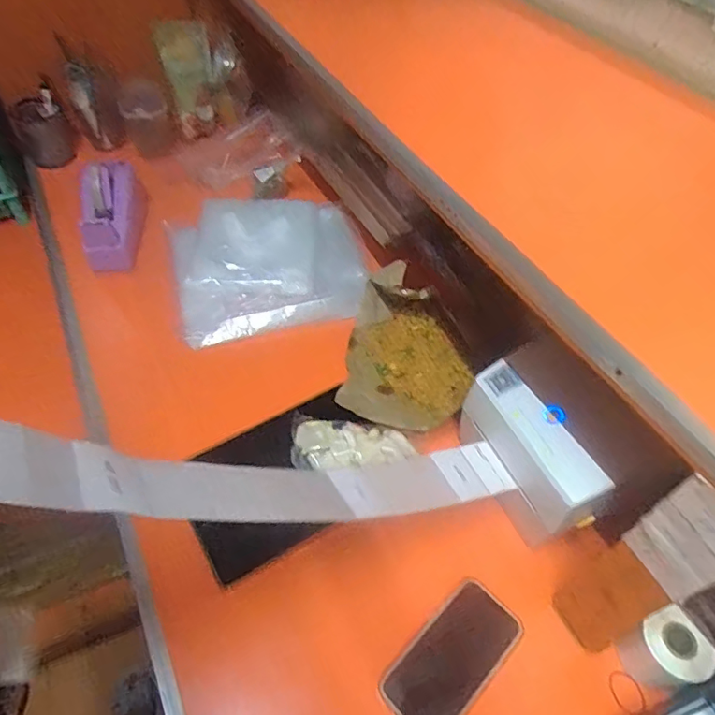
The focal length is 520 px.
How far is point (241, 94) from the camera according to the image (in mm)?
1105

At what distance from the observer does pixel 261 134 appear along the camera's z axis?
102.2 centimetres

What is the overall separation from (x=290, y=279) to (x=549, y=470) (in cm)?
48.9

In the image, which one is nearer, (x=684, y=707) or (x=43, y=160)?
(x=684, y=707)

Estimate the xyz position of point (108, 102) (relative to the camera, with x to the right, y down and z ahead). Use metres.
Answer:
(-0.469, -0.480, 0.987)

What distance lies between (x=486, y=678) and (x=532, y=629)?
8.5cm

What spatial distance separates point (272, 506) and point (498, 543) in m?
0.322

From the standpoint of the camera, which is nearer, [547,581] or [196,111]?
[547,581]

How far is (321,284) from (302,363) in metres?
0.176

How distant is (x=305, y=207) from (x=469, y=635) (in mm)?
734

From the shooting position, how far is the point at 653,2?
0.683 meters

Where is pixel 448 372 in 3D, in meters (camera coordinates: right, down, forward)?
(0.126, 0.020, 0.722)

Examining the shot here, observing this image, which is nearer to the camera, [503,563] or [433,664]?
[433,664]

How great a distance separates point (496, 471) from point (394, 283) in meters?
0.294

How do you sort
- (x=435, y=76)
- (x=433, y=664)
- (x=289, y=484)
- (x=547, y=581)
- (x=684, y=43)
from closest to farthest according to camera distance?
1. (x=289, y=484)
2. (x=433, y=664)
3. (x=547, y=581)
4. (x=684, y=43)
5. (x=435, y=76)

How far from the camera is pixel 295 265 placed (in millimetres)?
842

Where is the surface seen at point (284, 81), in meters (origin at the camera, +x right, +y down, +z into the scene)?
(-0.135, -0.509, 0.967)

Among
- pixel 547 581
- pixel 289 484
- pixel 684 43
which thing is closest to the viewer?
pixel 289 484

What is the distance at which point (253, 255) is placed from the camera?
2.812 feet

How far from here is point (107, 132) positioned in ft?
3.515

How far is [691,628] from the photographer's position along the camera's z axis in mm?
489

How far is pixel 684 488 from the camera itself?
14.13 inches

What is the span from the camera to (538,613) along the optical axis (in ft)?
1.863
